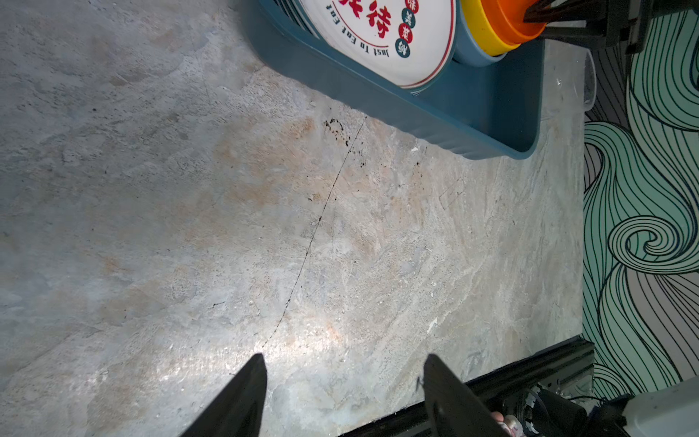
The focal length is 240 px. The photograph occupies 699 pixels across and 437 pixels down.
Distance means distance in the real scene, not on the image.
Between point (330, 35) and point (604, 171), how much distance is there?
74.3cm

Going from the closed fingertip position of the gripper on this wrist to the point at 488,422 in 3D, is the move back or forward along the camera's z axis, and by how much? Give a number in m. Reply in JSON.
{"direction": "back", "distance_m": 0.032}

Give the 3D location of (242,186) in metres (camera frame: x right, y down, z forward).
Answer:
(-0.083, -0.029, 0.199)

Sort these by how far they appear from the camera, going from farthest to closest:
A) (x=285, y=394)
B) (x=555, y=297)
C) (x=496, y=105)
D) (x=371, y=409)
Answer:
1. (x=555, y=297)
2. (x=496, y=105)
3. (x=371, y=409)
4. (x=285, y=394)

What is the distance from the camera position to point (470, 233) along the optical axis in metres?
0.349

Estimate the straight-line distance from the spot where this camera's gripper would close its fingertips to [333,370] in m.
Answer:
0.166

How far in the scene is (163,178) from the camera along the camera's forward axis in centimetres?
17.3

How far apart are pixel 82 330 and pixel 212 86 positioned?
176 millimetres

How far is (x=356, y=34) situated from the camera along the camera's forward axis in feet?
0.720

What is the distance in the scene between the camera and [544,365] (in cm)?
45.0

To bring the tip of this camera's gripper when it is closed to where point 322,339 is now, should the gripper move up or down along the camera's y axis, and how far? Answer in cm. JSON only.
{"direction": "down", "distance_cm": 5.1}

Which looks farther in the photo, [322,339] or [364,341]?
[364,341]

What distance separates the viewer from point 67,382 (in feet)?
0.489

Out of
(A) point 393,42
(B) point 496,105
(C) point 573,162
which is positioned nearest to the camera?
(A) point 393,42

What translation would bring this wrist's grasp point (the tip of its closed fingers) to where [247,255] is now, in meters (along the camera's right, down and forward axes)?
(-0.079, -0.028, 0.107)

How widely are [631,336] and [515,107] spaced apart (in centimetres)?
58.6

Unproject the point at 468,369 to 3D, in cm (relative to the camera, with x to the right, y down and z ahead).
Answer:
(17.5, 19.0, 34.5)

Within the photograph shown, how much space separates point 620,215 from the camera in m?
0.560

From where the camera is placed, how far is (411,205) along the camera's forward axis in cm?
29.2

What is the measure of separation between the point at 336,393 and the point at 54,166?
267mm

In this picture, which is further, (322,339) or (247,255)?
(322,339)

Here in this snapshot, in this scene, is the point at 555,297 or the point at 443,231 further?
the point at 555,297

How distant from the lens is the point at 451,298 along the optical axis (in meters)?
0.328

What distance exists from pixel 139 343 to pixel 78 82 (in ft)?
0.528

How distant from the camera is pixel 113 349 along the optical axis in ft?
0.523

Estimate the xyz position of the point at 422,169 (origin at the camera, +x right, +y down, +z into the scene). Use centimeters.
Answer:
(9.6, -6.4, 30.2)

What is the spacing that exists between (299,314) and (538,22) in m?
0.383
